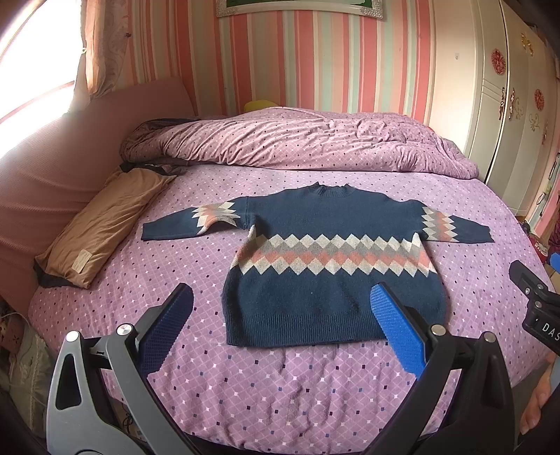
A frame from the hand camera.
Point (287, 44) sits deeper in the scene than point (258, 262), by 75 centimetres.
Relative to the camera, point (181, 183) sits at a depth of 91 centimetres.
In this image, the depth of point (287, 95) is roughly 158 centimetres.
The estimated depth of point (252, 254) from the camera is 55 centimetres.
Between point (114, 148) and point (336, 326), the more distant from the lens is point (114, 148).
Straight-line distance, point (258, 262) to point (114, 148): 105 centimetres.
